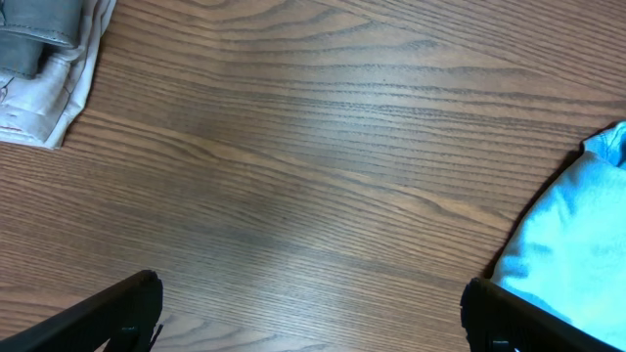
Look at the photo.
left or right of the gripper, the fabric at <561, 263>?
Right
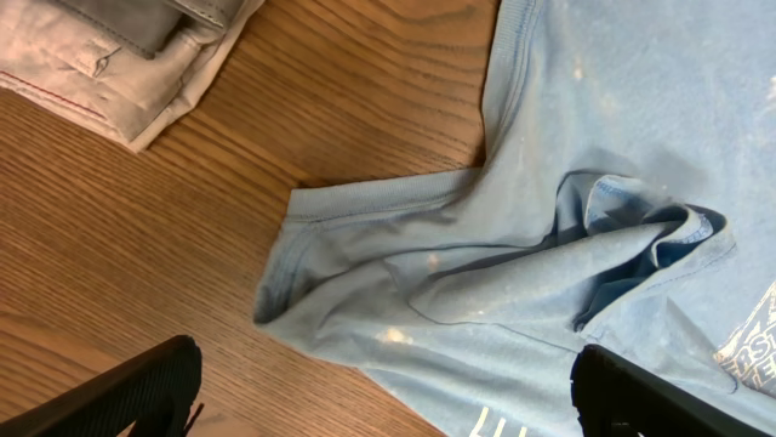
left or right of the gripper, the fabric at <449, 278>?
Right
